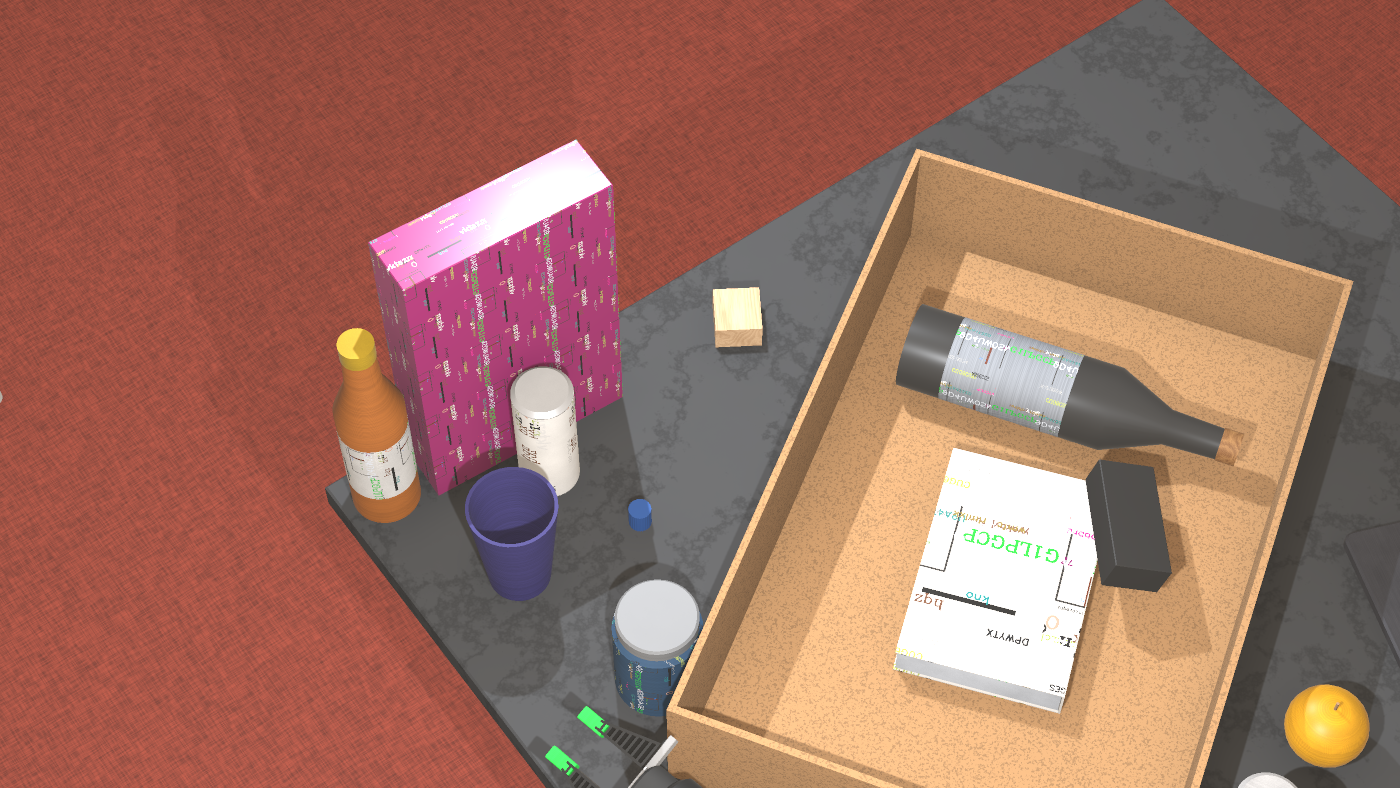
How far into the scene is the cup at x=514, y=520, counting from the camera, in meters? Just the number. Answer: 2.03
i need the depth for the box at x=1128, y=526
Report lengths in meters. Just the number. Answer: 2.00
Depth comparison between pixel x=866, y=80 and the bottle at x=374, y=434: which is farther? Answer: pixel x=866, y=80
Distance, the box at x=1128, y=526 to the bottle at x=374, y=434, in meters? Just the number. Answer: 0.63
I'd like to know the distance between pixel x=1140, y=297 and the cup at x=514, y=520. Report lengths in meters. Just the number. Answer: 0.62
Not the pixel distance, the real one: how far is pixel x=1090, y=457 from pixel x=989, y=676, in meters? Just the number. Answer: 0.26
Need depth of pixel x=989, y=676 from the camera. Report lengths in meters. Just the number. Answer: 1.96
